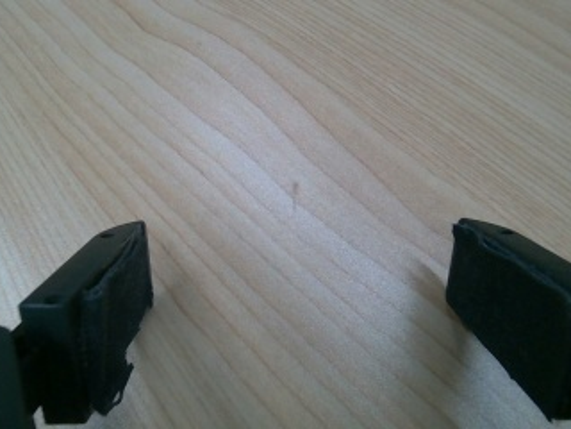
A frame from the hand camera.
quick check: the spot at pixel (468, 297) or the spot at pixel (484, 215) closer to cam?
The spot at pixel (468, 297) is closest.
quick check: the spot at pixel (190, 84) or the spot at pixel (422, 265) closer to cam?
The spot at pixel (422, 265) is closest.
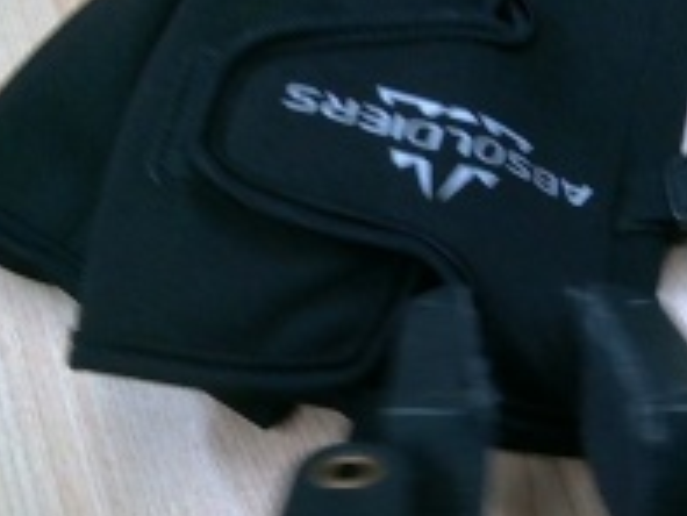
quick check: the spot at pixel (451, 339) or the spot at pixel (43, 465) closer to cam?
The spot at pixel (451, 339) is closest.
quick check: the spot at pixel (29, 92) or the spot at pixel (350, 371) closer to cam?
The spot at pixel (350, 371) is closest.
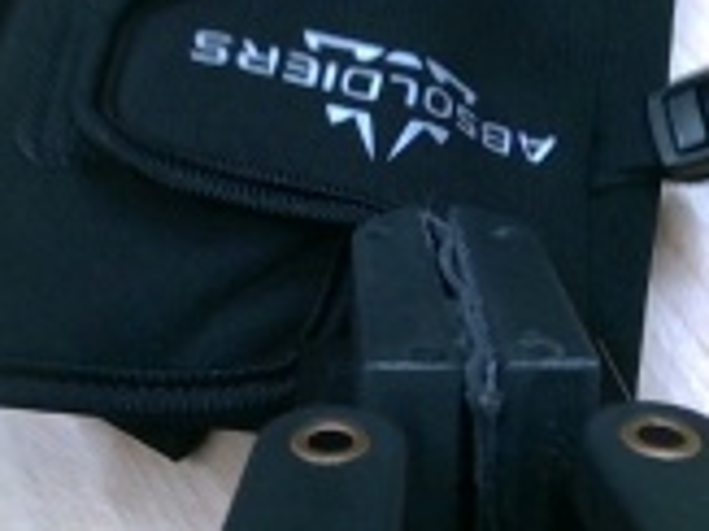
quick check: the spot at pixel (463, 489) or the spot at pixel (54, 10) closer to cam?
The spot at pixel (463, 489) is closest.
quick check: the spot at pixel (319, 293) or the spot at pixel (471, 398) closer to cam?
The spot at pixel (471, 398) is closest.
